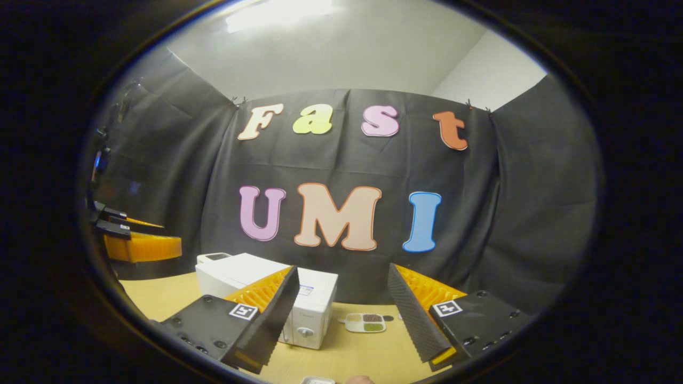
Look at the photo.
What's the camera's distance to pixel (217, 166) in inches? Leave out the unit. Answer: 33.8
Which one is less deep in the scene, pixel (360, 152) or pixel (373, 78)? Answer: pixel (360, 152)
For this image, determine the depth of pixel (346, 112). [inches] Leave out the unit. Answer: 34.1
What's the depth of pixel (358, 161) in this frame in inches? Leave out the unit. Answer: 31.6
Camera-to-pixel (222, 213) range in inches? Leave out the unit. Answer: 32.8
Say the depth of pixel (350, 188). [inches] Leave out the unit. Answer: 30.9
